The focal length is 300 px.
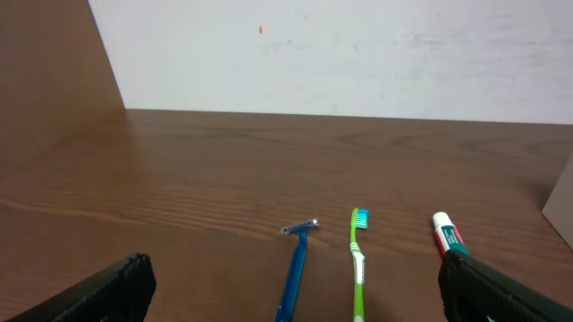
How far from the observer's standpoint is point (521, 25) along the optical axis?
467 mm

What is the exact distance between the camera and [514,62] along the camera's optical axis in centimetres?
49.8

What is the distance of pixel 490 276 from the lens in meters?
0.08

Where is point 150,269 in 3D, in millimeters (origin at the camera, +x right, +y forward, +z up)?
(-43, 95, -34)

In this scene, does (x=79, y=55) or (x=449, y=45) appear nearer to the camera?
(x=449, y=45)

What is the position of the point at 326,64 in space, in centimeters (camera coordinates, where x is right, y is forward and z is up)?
(7.5, 56.6, 18.1)

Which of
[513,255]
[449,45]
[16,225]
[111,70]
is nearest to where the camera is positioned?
[513,255]

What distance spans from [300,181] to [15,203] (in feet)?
1.29

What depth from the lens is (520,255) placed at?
0.967 feet

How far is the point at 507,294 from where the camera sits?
0.222ft

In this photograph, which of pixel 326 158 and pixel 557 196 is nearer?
pixel 557 196

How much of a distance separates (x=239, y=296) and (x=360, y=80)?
1.456ft

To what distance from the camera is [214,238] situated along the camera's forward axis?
1.104 ft

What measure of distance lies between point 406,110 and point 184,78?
18.19 inches

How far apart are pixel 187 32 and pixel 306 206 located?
1.422 ft

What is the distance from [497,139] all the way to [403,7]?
0.885 feet

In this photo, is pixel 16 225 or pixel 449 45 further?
pixel 449 45

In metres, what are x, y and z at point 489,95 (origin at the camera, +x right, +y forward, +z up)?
(0.365, 0.534, 0.118)

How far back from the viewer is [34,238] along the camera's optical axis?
13.85 inches

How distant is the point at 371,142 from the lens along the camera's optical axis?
51.2 centimetres

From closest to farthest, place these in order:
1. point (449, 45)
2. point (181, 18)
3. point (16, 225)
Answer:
point (16, 225) < point (449, 45) < point (181, 18)

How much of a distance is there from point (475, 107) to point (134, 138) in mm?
643

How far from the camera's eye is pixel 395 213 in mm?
357
